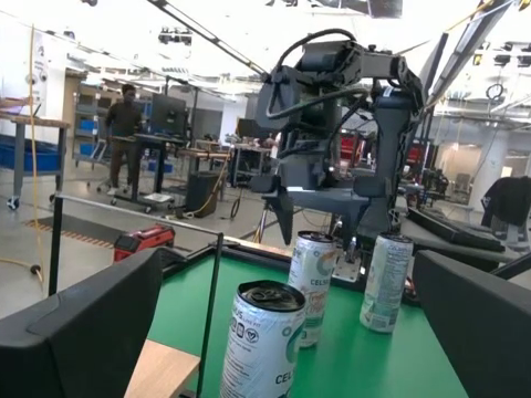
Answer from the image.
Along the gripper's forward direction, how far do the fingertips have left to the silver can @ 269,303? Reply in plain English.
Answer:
12.7 cm or so.
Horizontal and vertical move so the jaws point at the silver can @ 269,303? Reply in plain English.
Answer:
0.1 cm to the left and 10.5 cm down should do it.
